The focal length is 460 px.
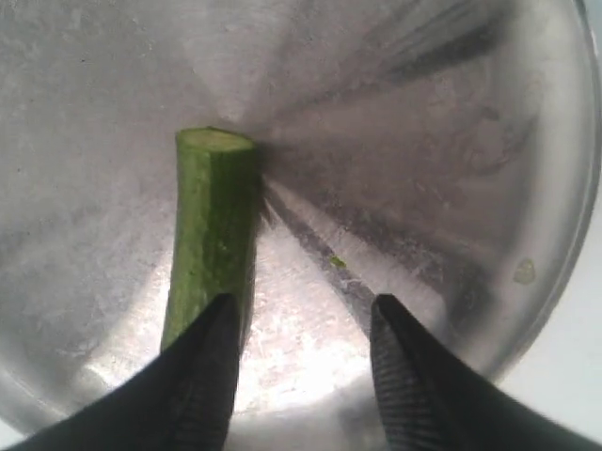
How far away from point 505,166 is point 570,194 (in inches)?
1.06

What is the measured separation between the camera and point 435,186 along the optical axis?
15.7cm

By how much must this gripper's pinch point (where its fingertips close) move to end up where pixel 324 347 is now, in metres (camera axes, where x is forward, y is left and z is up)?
(0.042, -0.007, -0.018)

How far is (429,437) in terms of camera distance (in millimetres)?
72

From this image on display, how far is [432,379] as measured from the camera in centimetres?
7.8

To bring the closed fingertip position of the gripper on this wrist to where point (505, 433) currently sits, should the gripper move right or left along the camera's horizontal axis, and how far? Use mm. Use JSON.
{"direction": "right", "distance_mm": 26}

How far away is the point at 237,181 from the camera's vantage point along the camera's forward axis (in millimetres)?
137

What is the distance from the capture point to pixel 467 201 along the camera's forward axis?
15.9 cm

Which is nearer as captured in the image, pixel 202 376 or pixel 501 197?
pixel 202 376

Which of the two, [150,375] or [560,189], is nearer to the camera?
[150,375]

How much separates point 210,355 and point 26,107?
0.126 metres

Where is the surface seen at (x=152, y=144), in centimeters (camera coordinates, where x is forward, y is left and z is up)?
(15.9, 5.0, 2.1)

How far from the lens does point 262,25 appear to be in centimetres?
15.6

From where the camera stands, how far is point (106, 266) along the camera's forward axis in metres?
0.162

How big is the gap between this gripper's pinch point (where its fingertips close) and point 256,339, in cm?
4.8

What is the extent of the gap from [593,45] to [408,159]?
0.073m

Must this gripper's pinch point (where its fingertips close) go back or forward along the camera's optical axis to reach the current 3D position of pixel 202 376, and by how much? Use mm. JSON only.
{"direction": "back", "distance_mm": 37}

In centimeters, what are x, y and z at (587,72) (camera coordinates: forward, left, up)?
(15.7, -9.6, 4.4)

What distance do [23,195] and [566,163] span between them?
0.190 m

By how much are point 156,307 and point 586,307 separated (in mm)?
153

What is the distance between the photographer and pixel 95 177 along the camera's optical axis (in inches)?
6.39

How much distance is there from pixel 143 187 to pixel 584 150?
0.152 meters

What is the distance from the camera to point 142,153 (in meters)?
0.160

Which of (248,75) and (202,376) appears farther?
(248,75)

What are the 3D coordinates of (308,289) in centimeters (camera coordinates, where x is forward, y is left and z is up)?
(16.0, -0.3, -3.0)
